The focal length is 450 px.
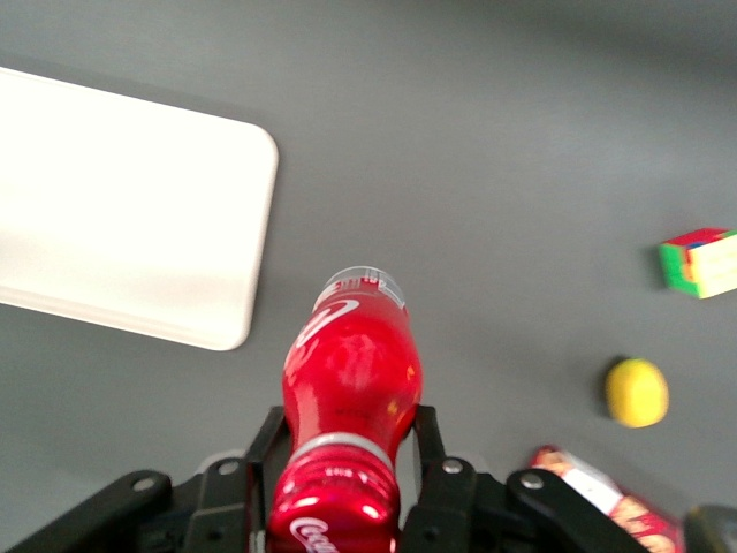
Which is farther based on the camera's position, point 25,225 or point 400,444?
point 25,225

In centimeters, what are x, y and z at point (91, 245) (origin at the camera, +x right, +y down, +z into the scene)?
(-33.4, -3.7, 52.1)

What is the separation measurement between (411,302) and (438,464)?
425mm

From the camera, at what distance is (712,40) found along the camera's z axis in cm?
47.0

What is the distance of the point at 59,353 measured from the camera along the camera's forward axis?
551 millimetres

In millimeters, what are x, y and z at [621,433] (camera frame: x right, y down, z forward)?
(317, 201, 564)

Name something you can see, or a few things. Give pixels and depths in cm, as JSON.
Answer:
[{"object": "lemon", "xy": [637, 392], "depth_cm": 50.2}, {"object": "red packet", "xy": [599, 491], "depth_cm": 53.8}, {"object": "bottle", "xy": [352, 396], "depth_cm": 13.5}]

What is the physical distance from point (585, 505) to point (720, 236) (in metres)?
0.513

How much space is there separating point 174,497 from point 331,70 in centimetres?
46.8

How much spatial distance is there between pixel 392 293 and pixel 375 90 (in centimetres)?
32.5

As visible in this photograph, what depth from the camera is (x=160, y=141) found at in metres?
0.496

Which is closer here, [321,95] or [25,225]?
[321,95]

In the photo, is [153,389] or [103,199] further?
[153,389]

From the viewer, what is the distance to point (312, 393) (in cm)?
13.9

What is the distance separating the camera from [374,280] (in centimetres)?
24.1

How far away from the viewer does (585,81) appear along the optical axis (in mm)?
479

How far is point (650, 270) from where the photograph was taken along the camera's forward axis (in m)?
0.520

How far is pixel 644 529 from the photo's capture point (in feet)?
1.792
